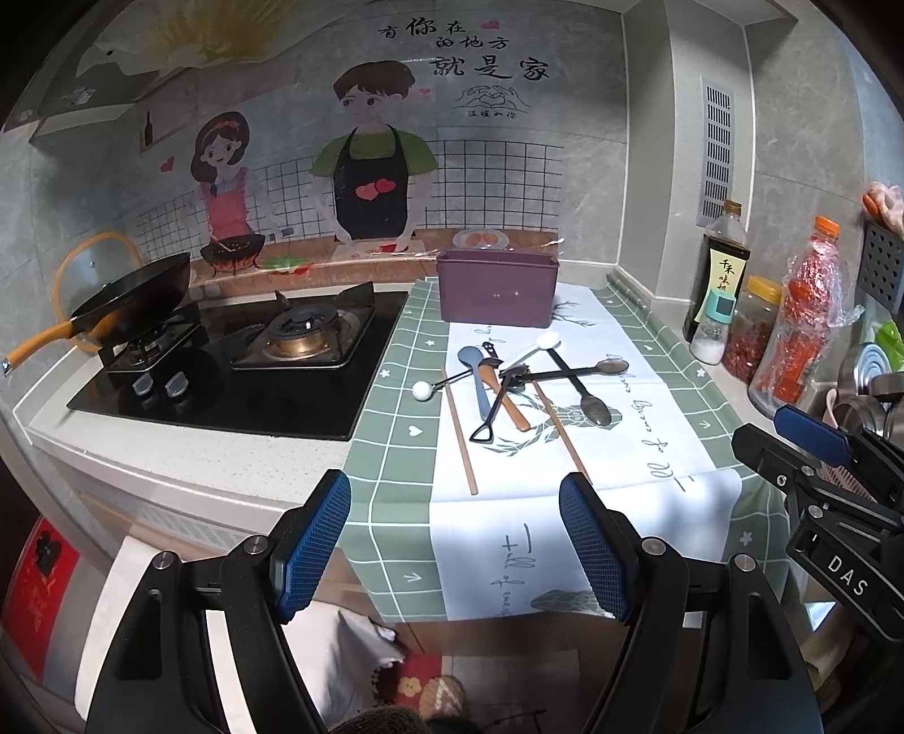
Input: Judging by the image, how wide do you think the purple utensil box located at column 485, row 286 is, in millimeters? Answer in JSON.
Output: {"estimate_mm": 181}
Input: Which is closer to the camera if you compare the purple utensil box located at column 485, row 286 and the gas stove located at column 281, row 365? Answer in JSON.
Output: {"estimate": "gas stove"}
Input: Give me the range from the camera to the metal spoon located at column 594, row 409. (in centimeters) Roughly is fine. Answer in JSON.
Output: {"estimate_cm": 38}
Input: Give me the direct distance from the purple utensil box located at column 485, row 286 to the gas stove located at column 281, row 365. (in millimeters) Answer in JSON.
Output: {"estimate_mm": 327}
